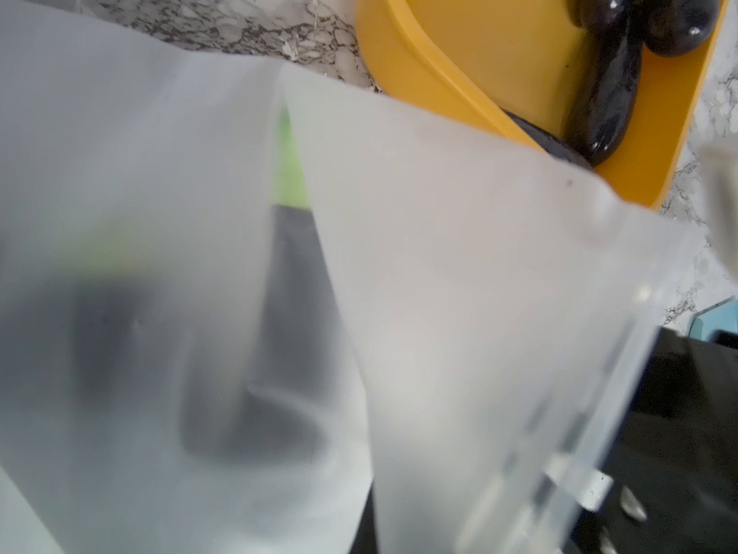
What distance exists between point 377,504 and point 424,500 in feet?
0.038

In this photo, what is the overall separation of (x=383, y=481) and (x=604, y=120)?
0.918 feet

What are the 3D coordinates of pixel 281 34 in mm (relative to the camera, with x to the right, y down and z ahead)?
(-48, -127, 181)

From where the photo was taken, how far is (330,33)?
19.0cm

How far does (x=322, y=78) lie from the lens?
162 millimetres

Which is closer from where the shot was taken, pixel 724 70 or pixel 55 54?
pixel 55 54

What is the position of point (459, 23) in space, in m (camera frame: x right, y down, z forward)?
(0.064, -0.166, 0.215)

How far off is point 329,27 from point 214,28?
0.063 meters

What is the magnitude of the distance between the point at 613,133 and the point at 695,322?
1.078ft

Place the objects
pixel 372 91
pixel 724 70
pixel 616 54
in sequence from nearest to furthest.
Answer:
pixel 372 91 < pixel 616 54 < pixel 724 70

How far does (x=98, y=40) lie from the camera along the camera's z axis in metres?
0.154

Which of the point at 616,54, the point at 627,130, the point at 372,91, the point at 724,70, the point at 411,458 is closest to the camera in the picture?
the point at 411,458

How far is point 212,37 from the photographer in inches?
6.69

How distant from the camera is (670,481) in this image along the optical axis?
65 millimetres

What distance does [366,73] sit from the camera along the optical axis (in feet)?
0.650

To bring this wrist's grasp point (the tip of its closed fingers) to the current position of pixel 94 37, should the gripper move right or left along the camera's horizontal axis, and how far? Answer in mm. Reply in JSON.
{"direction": "left", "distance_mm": 131}

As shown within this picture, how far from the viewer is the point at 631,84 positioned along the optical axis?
0.225 metres

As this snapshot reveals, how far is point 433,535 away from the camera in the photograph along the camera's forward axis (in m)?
0.065

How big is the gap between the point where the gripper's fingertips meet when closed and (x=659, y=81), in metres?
0.337

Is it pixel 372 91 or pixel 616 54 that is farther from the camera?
pixel 616 54

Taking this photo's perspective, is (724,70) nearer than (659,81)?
No

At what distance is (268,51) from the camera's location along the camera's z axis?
0.180 m

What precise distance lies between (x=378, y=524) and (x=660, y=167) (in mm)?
294

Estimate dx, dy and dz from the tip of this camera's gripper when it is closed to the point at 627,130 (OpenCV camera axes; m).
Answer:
(0.211, -0.168, 0.152)

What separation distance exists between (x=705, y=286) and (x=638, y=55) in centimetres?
34.1

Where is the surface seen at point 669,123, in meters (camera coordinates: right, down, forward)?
(0.232, -0.111, 0.221)
